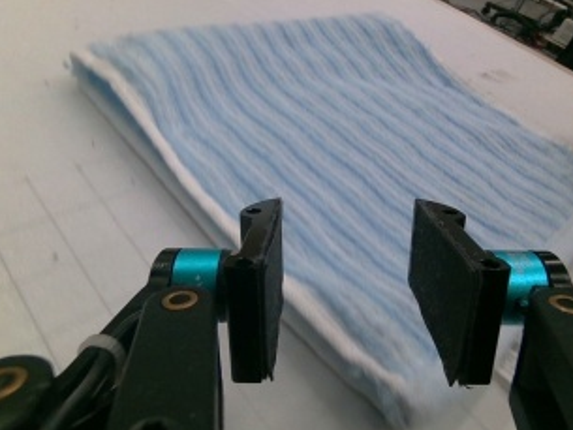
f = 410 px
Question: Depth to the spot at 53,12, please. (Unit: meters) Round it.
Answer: 0.28

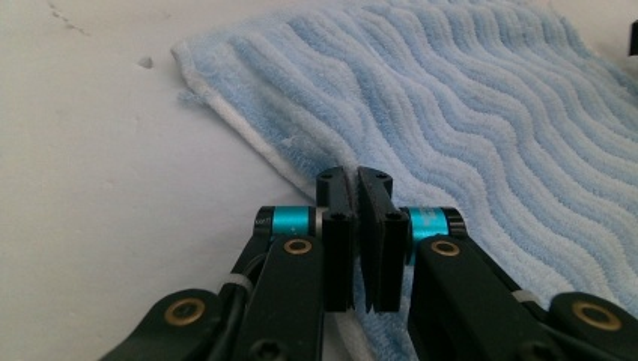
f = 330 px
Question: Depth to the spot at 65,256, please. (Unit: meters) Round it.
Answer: 0.09

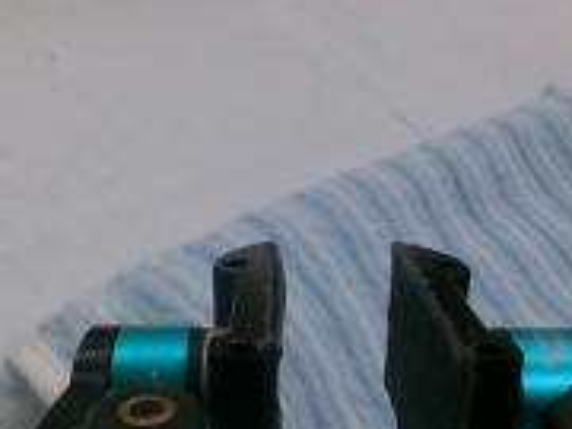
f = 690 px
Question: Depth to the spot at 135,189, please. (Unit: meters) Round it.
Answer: 0.20

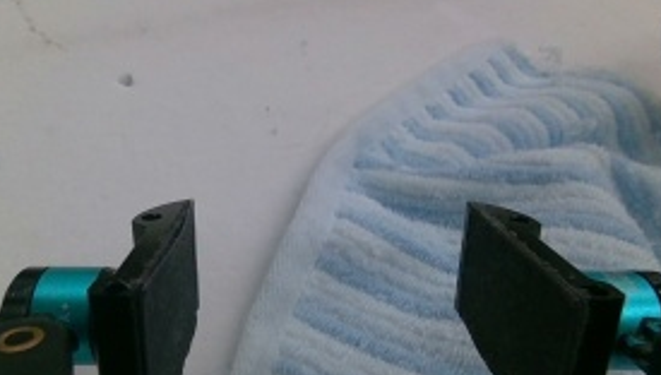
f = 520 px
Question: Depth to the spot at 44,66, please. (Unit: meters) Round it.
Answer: 0.19

